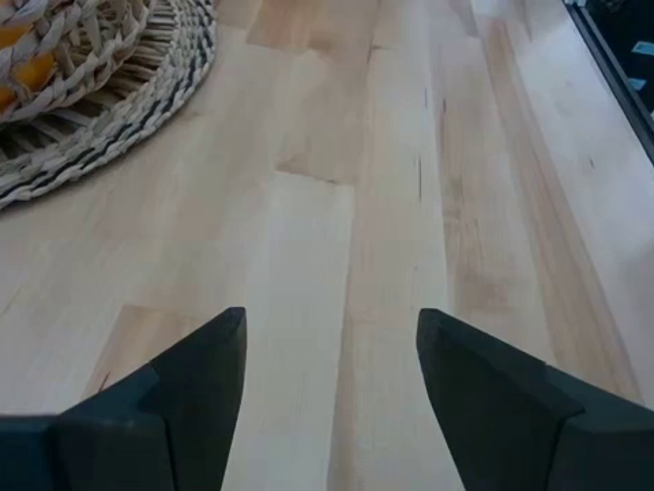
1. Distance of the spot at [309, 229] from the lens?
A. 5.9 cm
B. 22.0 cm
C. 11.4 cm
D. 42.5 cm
B.
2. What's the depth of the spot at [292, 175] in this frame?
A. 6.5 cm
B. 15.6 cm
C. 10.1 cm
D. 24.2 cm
D.
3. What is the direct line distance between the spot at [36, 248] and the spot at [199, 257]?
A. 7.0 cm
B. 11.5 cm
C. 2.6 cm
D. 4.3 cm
A.
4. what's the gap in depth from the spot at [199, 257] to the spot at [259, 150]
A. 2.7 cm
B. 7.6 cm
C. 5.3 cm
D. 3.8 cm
C.
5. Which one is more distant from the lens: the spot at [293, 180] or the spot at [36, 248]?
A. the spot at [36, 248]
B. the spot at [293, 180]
B.
